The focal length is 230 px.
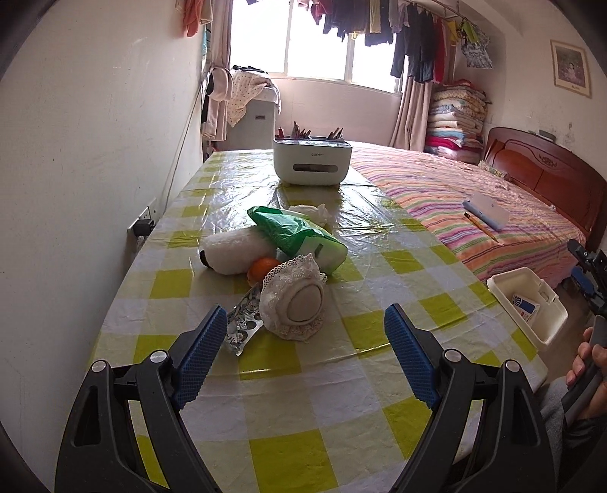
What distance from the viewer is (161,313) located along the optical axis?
0.226m

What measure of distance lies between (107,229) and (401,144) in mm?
3114

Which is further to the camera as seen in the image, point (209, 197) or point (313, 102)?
point (313, 102)

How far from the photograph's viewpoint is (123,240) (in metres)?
0.539

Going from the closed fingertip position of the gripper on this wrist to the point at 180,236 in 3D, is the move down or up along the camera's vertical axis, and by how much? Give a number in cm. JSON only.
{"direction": "up", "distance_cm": 5.7}

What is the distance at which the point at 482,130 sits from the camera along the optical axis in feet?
6.488

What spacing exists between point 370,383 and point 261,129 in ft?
7.206

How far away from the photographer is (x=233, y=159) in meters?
0.843

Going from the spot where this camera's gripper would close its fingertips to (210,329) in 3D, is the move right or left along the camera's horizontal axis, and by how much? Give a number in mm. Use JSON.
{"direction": "left", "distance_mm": 42}

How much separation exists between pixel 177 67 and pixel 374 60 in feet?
8.347

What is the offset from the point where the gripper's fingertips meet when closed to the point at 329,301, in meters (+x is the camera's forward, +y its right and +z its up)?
(0.140, 0.030, -0.027)

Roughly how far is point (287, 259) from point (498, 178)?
2258 millimetres

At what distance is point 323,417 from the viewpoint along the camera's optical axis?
15.5cm

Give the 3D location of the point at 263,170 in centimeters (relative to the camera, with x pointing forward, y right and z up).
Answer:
(71.2, -13.2, 25.1)

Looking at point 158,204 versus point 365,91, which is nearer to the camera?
point 158,204

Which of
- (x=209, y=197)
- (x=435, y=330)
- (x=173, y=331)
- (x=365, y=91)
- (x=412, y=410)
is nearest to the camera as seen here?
(x=412, y=410)

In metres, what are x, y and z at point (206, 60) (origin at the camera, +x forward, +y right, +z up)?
(1.121, -0.685, 1.315)

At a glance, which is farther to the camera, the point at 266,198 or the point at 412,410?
the point at 266,198

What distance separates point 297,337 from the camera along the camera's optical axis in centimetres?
22.1

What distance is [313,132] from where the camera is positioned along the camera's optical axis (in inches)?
101.51

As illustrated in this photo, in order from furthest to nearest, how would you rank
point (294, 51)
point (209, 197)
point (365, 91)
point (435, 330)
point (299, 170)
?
point (365, 91), point (294, 51), point (299, 170), point (209, 197), point (435, 330)

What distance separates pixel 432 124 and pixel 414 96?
42.3cm

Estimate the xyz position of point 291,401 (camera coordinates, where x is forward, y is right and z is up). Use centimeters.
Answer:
(16.6, -1.1, -12.8)

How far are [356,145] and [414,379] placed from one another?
4.864ft

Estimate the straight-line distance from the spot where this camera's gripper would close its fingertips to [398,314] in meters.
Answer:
0.054

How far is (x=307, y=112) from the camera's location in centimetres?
241.6

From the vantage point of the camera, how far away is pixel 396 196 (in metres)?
0.643
